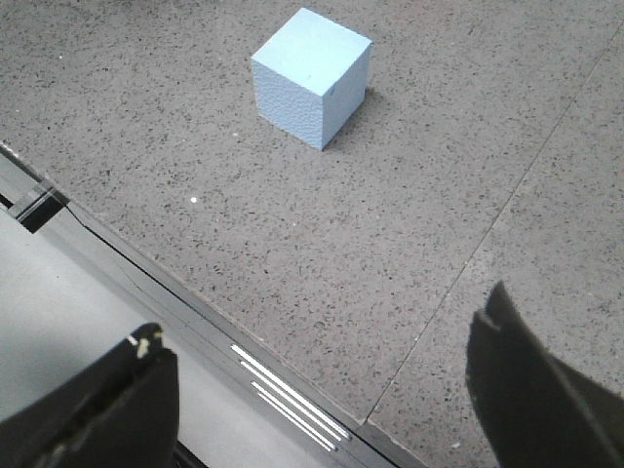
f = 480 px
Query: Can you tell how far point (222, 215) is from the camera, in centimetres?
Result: About 33.2 centimetres.
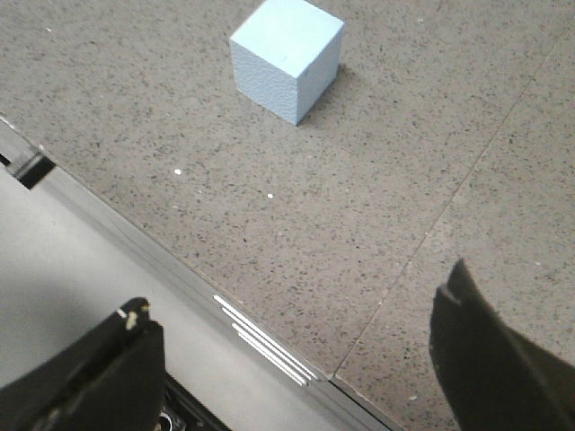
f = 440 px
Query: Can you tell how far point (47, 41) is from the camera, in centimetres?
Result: About 38.2 centimetres.
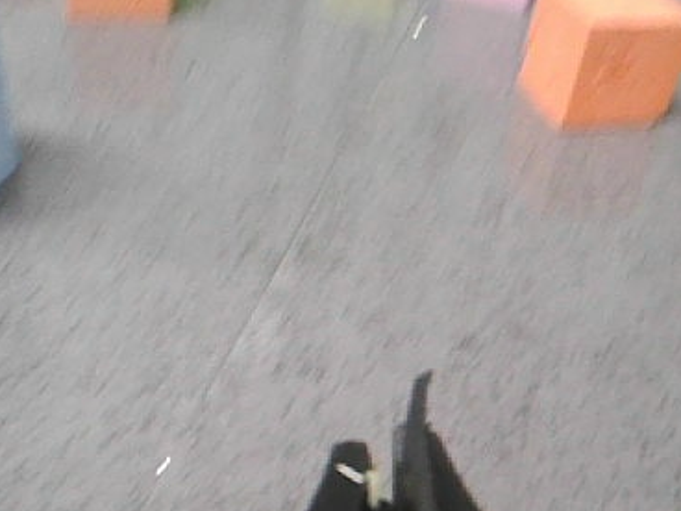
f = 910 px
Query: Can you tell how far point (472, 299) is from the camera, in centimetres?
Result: About 36.7 centimetres.
